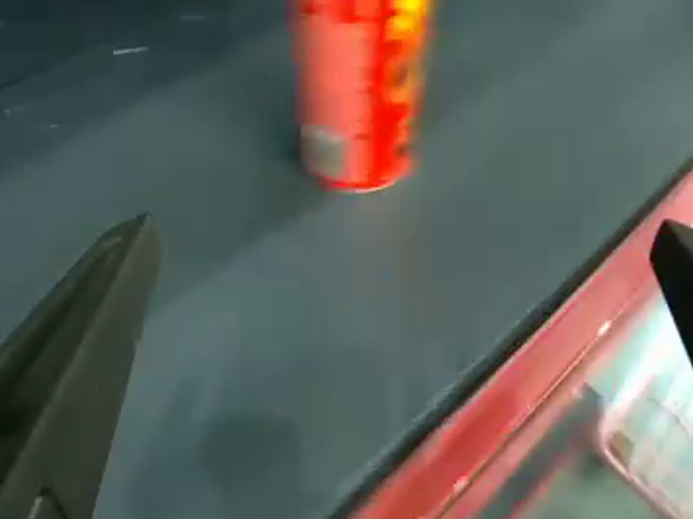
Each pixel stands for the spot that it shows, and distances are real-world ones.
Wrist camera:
The vector from the point at (285, 490) to the point at (481, 90) has a length of 302 millimetres.
Relative to the camera, the point at (159, 41) sits at a depth of 441 millimetres.
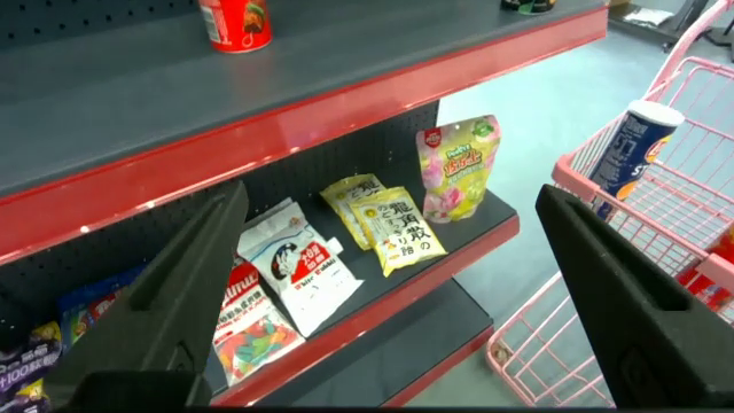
The vector from the point at (374, 227) to the point at (498, 93) has a length of 1874 millimetres.
Relative to the camera, the point at (606, 72) sits at a depth of 2384 millimetres.
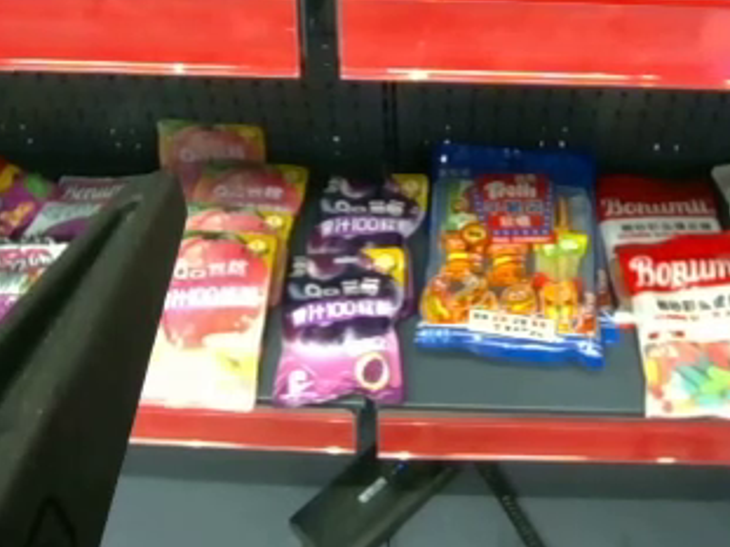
The vector from the point at (264, 334) to the point at (534, 447) has a length of 254 millimetres.
Relative to the camera, the point at (534, 447) sits at a depth of 658 millimetres.
